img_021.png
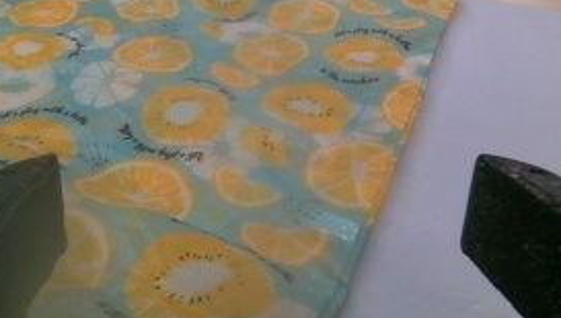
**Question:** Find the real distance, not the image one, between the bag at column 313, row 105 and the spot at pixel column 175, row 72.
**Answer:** Just about 8.4 centimeters.

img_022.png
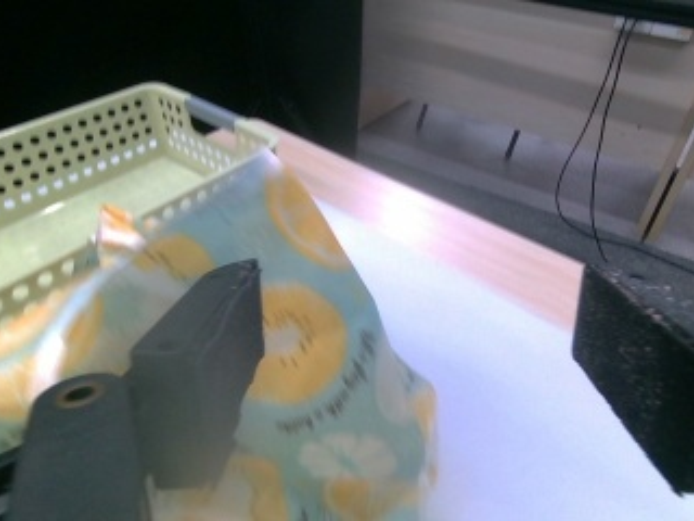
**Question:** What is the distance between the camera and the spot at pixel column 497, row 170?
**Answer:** Roughly 171.7 centimeters from the viewpoint.

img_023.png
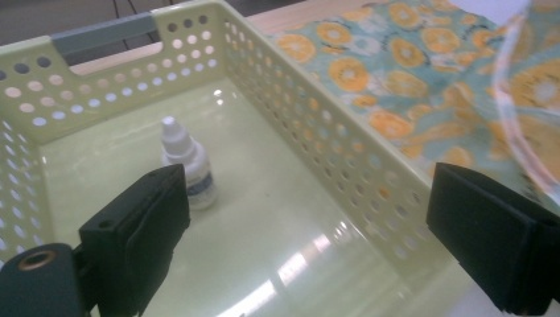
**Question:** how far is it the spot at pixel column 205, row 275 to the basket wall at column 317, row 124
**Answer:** 13.2 centimeters

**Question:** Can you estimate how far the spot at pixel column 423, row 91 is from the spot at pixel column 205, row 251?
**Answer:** Roughly 27.9 centimeters in a straight line.

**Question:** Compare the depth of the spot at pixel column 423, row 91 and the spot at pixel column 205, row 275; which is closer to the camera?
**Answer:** Looks like the spot at pixel column 205, row 275.

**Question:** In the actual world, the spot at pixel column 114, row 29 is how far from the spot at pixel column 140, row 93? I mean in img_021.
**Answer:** About 8.6 centimeters, straight-line.

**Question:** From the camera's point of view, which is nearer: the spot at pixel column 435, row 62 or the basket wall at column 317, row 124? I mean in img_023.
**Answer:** I'd say the basket wall at column 317, row 124.

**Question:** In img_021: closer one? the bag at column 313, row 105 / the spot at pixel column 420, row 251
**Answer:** That would be the spot at pixel column 420, row 251.

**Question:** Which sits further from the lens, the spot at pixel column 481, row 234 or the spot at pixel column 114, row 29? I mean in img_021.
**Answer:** It's the spot at pixel column 114, row 29.

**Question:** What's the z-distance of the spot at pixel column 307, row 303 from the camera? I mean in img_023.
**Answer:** Maybe 18.9 centimeters.

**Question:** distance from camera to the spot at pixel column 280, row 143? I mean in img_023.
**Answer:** The camera is 26.6 centimeters from the spot at pixel column 280, row 143.

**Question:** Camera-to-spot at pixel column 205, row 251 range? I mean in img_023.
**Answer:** Roughly 20.6 centimeters from the viewpoint.

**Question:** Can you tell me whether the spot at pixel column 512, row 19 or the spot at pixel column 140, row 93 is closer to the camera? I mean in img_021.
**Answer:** Going with the spot at pixel column 140, row 93.

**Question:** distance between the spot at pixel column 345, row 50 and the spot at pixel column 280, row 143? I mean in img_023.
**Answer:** It's about 15.3 centimeters.

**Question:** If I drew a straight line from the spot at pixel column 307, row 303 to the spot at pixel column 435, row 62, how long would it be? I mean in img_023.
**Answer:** About 32.0 centimeters apart.

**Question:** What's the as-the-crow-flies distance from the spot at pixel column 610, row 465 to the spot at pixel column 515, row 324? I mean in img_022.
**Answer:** I'd say 10.2 centimeters.

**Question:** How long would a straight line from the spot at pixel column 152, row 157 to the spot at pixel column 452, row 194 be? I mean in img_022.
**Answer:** 124.4 centimeters

